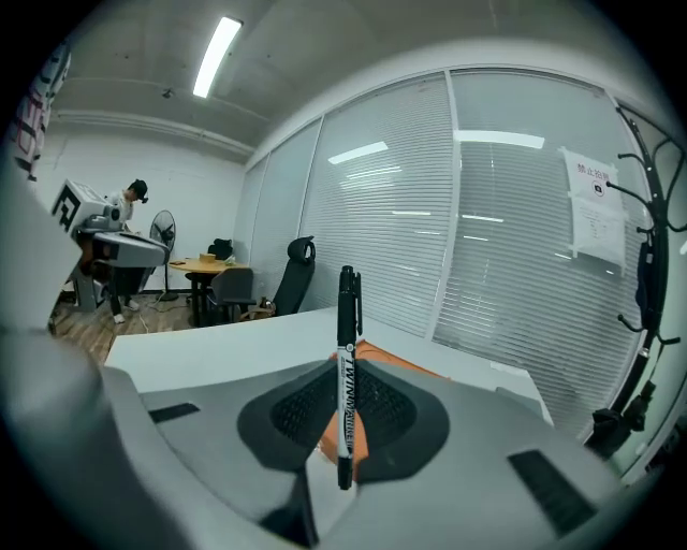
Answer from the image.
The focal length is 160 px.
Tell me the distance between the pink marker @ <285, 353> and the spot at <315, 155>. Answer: can't see any pink marker
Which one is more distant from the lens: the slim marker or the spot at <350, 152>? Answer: the spot at <350, 152>
